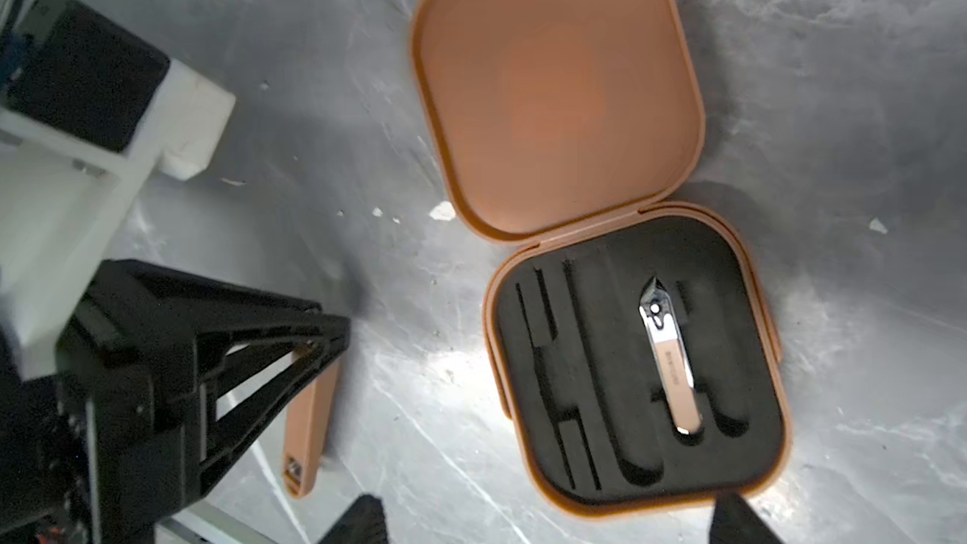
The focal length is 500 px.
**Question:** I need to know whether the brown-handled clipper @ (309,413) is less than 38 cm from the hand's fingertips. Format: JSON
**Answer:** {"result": true}

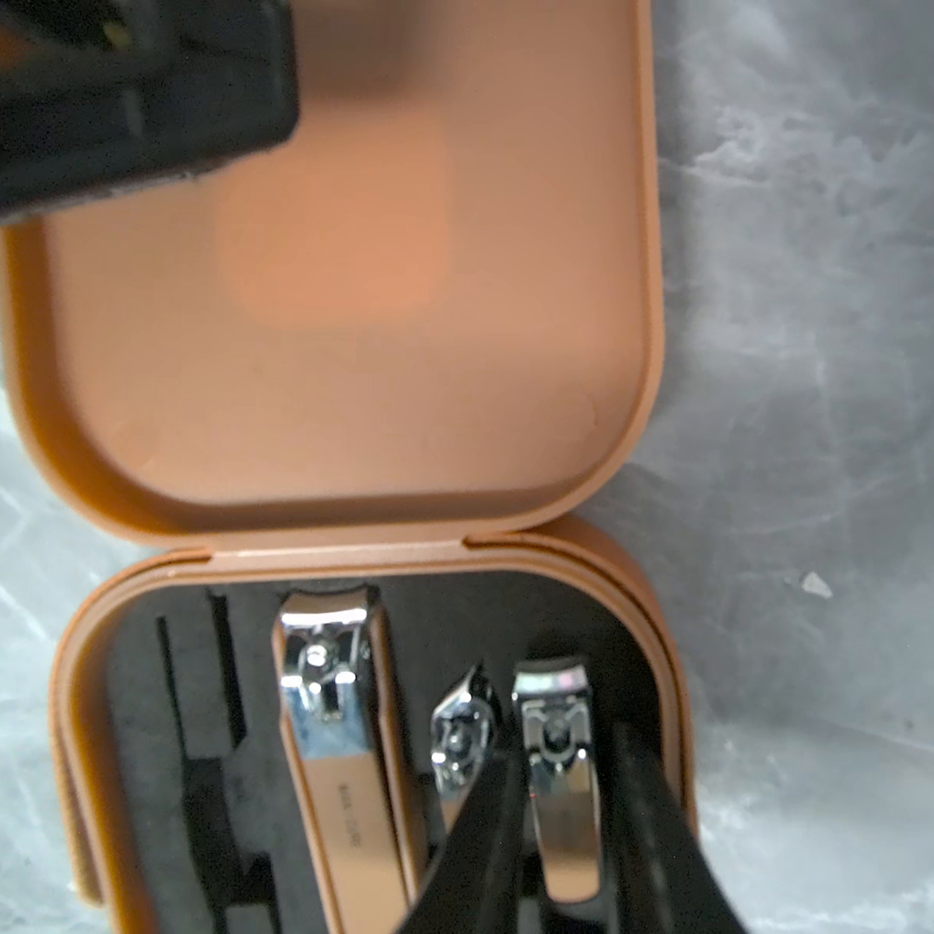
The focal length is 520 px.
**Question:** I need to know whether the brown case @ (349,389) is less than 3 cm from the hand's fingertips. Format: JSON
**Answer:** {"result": false}

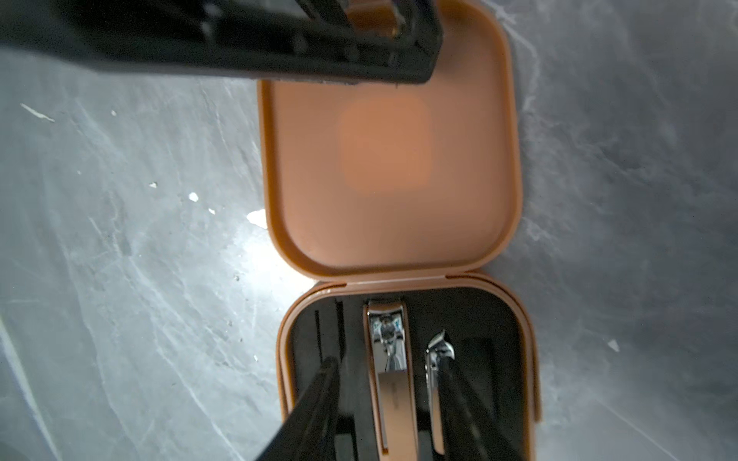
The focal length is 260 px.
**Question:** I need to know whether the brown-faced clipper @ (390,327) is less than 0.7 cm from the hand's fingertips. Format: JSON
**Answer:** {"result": false}

